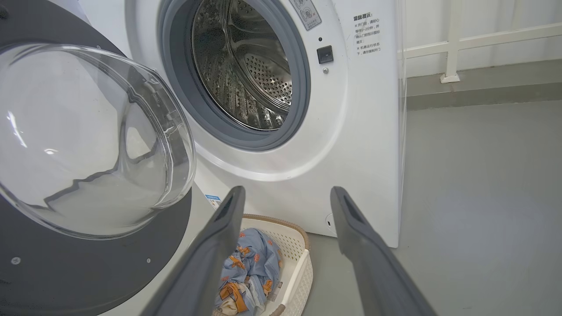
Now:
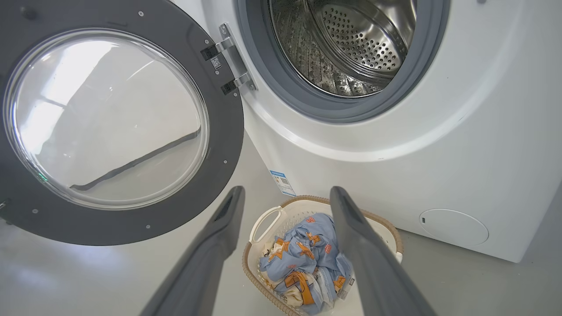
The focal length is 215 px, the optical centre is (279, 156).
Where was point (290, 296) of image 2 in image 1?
[225, 307]
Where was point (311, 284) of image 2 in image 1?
[243, 292]
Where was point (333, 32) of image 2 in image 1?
[255, 75]
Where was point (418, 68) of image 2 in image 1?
[300, 112]
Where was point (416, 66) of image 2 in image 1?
[298, 110]
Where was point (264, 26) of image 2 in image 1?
[190, 73]
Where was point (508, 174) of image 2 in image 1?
[366, 181]
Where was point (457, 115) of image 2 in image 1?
[329, 143]
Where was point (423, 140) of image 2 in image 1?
[314, 161]
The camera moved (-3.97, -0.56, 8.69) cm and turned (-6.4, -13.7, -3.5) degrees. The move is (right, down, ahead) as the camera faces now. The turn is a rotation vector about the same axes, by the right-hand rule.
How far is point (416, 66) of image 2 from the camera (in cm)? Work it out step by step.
Same point in image 1: (298, 110)
Lens distortion: small
With the camera's turn undone = (298, 110) rotated by (6.4, 13.7, 3.5) degrees = (357, 84)
Shift in x = 357 − 416 = -59 px
Pixels from centre = 357 − 279 = 78 px
Depth = (focal length × move right − pixels from centre × move ahead) / shift = (215 × (-3.97) − 78 × 8.69) / (-59) = (-853.55 − 677.82) / (-59) = -1531.37 / (-59) = 26.0 cm
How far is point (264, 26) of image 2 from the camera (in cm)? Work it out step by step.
Same point in image 1: (190, 73)
Lens distortion: small
With the camera's turn undone = (190, 73) rotated by (6.4, 13.7, 3.5) degrees = (249, 47)
Shift in y = 47 − 26 = 21 px
Pixels from centre = 47 − 156 = -109 px
Depth = (focal length × move down − pixels from centre × move ahead) / shift = (215 × (-0.56) − (-109) × 8.69) / 21 = (-120.4 − (-947.21)) / 21 = 826.81 / 21 = 39.4 cm
